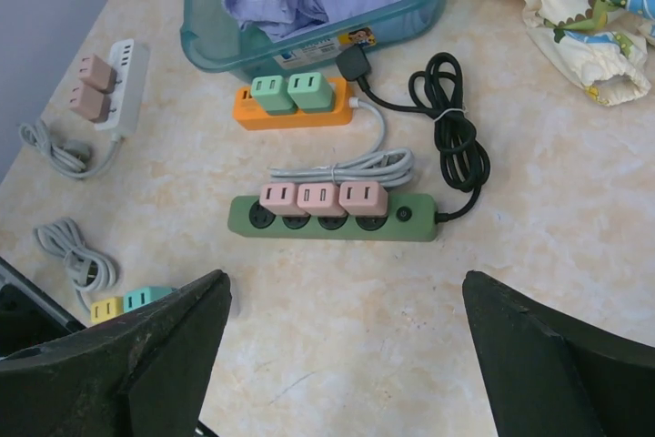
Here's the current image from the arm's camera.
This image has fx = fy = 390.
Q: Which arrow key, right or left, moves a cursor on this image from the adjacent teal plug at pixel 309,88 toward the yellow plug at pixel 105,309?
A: left
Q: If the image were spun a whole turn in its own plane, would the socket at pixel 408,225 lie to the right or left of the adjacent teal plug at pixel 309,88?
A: right
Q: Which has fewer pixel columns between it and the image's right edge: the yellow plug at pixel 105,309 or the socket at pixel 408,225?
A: the socket
